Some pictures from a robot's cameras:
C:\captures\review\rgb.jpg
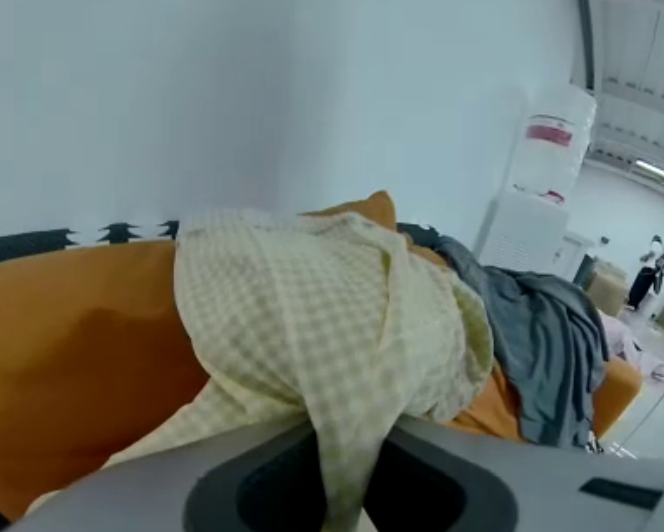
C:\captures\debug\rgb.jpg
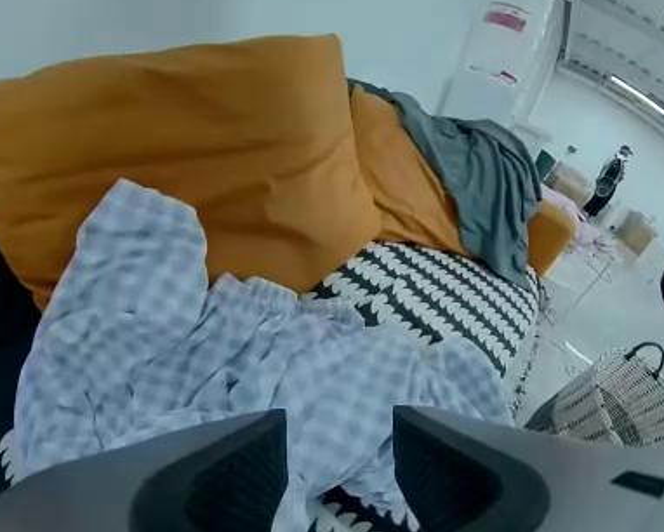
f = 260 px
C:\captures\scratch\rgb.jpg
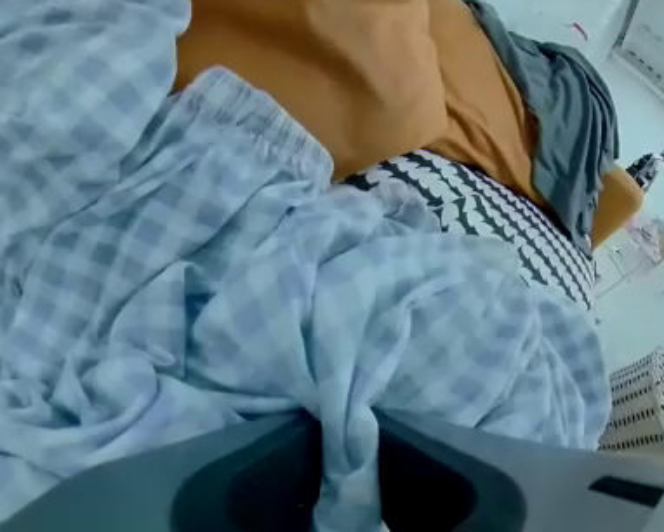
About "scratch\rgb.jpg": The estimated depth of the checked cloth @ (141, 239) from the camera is 3.9 in.
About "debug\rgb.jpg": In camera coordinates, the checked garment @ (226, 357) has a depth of 8.8 in.
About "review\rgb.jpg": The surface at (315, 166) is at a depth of 15.7 in.
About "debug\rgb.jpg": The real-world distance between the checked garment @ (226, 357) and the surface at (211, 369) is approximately 0.7 in.
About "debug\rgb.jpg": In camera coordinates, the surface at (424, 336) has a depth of 13.3 in.
